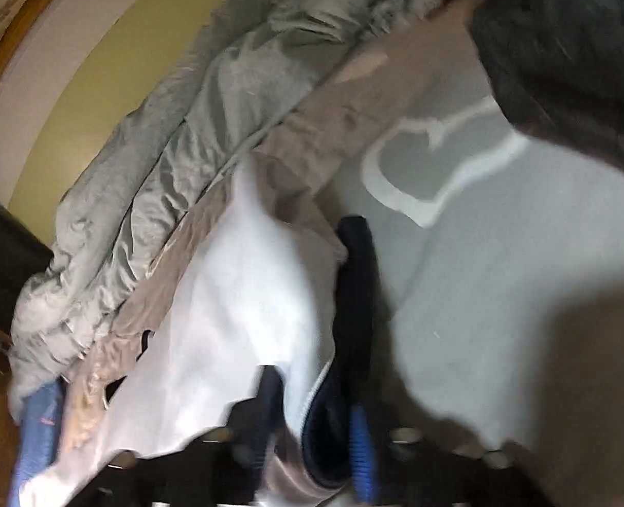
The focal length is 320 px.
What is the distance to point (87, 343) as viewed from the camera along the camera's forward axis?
0.68 m

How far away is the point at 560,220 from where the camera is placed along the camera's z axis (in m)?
0.10

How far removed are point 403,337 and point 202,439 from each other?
9.1cm

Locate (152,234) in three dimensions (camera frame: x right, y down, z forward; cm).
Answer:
(-32.0, -4.6, 57.9)

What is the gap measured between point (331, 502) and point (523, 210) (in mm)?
151

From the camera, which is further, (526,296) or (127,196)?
(127,196)

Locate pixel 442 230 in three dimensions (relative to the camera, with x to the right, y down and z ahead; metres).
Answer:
(0.064, -0.013, 0.147)

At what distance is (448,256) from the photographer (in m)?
0.14

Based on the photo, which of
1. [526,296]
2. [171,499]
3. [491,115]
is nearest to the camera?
[171,499]

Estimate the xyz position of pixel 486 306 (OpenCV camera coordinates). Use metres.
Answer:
(0.068, 0.019, 0.109)

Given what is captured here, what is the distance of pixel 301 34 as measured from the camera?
51.4 centimetres

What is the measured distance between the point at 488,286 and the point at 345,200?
0.13 m

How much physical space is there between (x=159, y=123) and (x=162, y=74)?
382 mm

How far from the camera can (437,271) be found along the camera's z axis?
0.445ft

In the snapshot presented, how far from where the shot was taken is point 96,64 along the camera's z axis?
26.54 inches

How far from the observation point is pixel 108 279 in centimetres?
59.8

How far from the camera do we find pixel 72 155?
0.78m

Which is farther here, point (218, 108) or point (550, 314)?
point (218, 108)

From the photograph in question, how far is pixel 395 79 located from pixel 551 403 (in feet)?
1.14

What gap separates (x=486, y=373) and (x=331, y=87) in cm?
49.1

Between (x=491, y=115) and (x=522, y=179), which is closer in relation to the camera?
(x=522, y=179)

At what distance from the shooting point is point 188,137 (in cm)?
54.4

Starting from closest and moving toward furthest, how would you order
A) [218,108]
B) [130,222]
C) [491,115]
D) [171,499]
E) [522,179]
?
[171,499] → [522,179] → [491,115] → [218,108] → [130,222]
